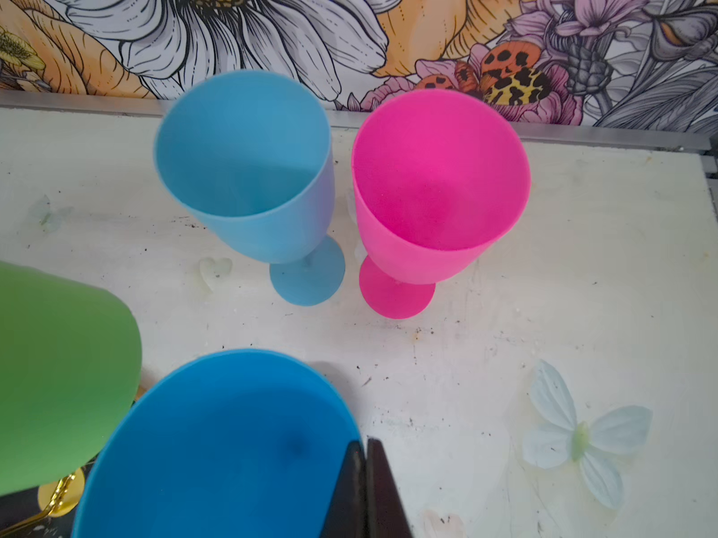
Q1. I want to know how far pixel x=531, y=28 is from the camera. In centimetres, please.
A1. 28.6 cm

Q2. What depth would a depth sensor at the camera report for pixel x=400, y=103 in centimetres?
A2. 15.5 cm

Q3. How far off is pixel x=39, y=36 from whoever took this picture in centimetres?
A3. 34.3 cm

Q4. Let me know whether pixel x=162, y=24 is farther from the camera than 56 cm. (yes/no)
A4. no

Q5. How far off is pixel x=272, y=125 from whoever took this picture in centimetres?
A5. 18.5 cm

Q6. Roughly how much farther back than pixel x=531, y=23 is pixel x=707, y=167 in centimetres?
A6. 6.7 cm

